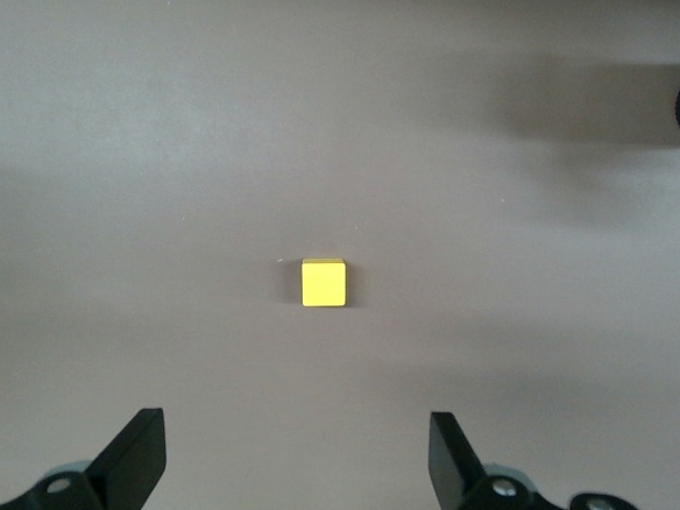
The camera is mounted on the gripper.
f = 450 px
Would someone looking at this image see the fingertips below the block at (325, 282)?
Yes.
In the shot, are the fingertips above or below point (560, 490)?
Above.
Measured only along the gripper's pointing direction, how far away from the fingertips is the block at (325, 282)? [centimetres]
35.4cm.
